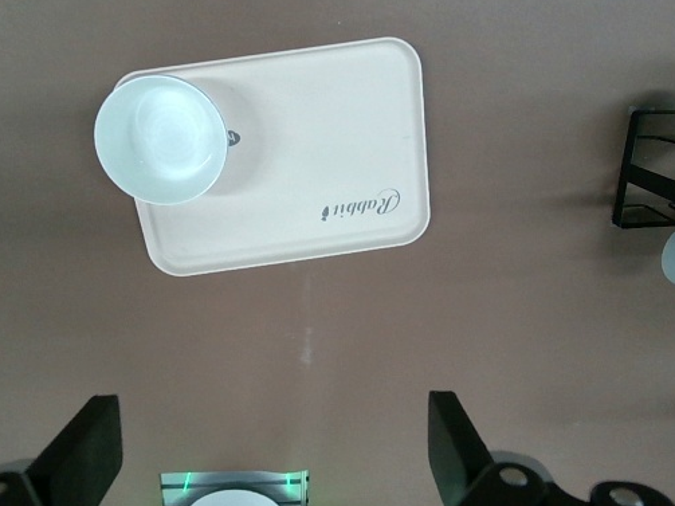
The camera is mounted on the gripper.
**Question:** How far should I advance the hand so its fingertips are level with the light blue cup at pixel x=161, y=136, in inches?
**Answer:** 14.0 inches

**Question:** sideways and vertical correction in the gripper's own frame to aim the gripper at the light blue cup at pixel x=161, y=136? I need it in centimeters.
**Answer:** Left by 13.6 centimeters / up by 10.0 centimeters

